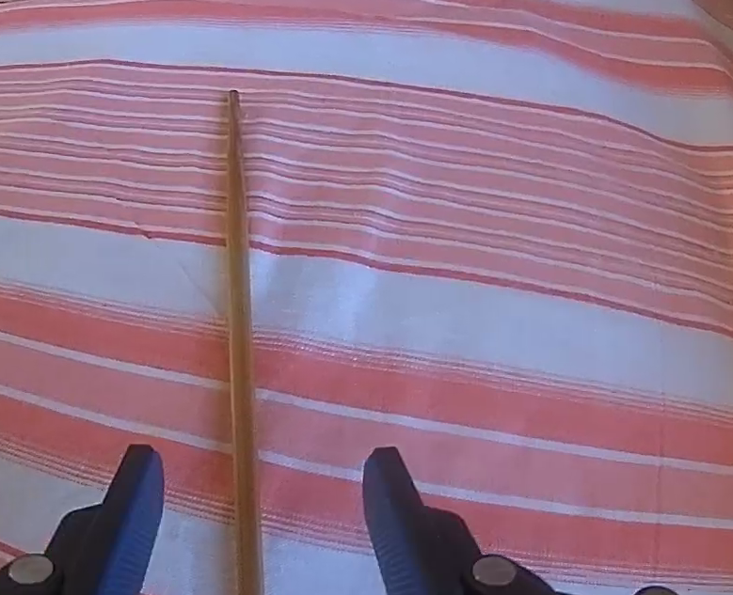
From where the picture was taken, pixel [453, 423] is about 15.3 cm away.
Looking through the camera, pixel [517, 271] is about 17.5 cm away.
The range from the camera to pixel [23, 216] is 17.8 cm.
